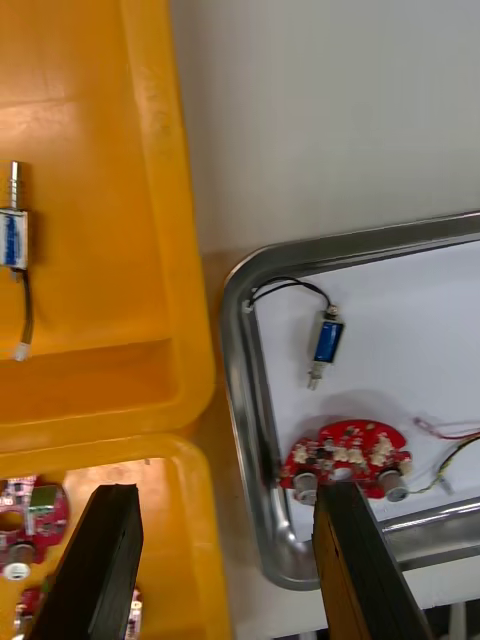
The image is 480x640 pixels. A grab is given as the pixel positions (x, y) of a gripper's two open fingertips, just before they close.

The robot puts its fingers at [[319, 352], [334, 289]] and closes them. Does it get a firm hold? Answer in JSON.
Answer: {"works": false, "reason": "finger_hits_object"}

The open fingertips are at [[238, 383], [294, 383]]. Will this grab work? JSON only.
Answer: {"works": false, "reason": "misses"}

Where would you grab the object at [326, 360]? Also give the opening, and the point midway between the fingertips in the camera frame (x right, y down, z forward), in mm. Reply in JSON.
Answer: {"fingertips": [[293, 343], [349, 346]], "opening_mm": 37, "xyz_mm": [58, 22, 250]}

